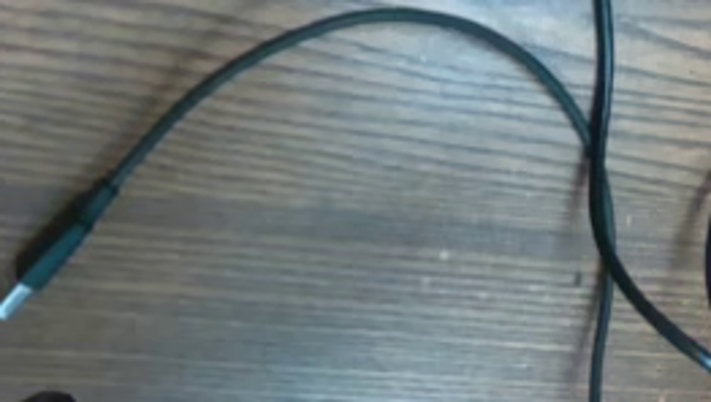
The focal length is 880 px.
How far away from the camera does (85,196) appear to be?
0.944ft

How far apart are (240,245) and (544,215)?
99mm

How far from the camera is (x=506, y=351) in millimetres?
303

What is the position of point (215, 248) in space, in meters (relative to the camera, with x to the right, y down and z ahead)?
(-0.042, 0.014, 0.293)

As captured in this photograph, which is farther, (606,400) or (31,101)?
(606,400)

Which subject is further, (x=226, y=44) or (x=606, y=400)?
(x=606, y=400)

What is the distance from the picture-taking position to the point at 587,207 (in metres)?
0.294

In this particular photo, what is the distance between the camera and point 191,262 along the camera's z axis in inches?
11.54

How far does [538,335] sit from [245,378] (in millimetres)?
98

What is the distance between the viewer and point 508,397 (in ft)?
1.006

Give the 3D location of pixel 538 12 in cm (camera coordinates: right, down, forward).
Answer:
(6.0, -6.2, 28.0)

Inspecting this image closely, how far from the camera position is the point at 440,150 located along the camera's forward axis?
0.289 m

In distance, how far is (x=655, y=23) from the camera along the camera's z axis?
282mm

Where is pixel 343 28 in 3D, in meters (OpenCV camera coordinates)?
(-0.003, -0.054, 0.280)

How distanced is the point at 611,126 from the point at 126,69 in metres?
0.155

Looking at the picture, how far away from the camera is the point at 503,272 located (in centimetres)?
29.7

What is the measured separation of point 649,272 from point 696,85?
0.222 ft

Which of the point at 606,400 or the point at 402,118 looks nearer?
the point at 402,118

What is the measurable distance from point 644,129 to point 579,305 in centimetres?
6.5

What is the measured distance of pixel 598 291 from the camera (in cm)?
30.0

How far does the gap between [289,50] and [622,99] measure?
0.363 feet
